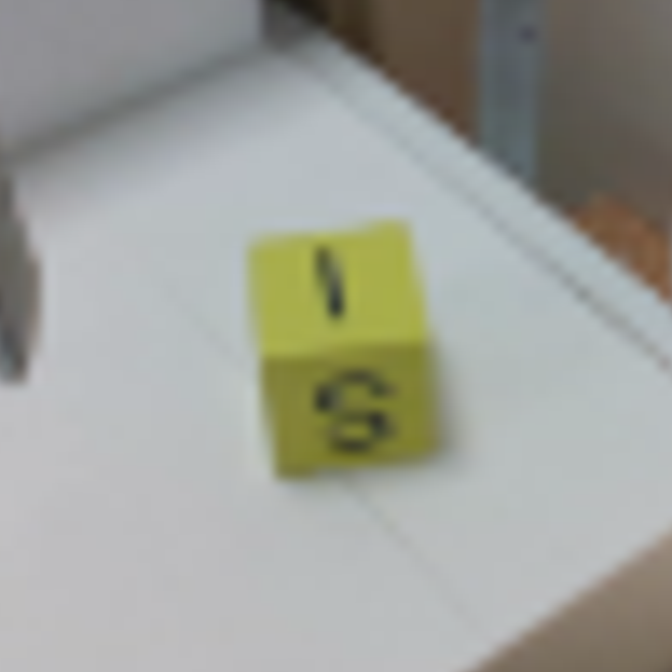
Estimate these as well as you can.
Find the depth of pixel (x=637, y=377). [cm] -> 31.1
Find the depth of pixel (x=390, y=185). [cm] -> 35.8
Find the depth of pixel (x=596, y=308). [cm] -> 32.6
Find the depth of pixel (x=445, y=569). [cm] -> 27.9
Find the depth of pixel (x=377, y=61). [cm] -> 42.7
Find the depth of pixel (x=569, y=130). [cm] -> 52.7
